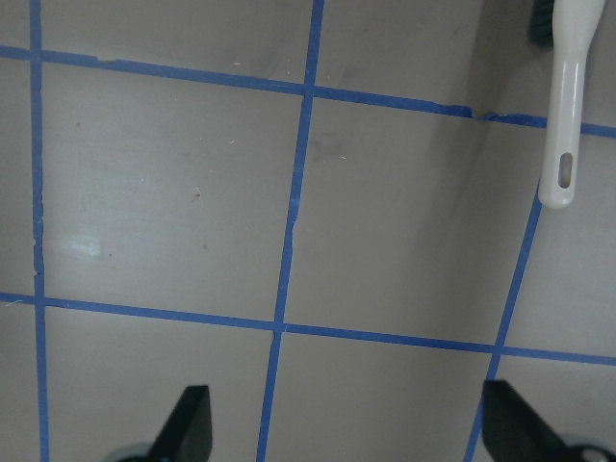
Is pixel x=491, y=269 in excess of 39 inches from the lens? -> Nope.
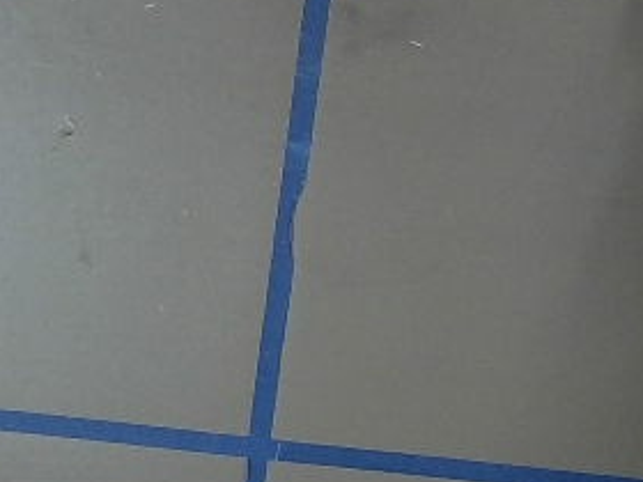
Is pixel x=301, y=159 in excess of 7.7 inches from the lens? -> Yep.
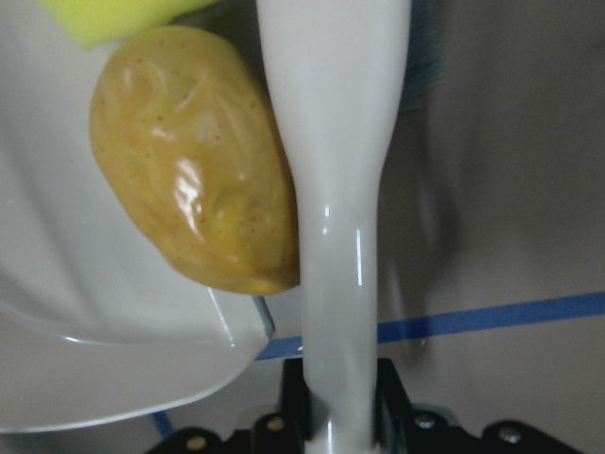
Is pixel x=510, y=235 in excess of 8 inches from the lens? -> Nope.
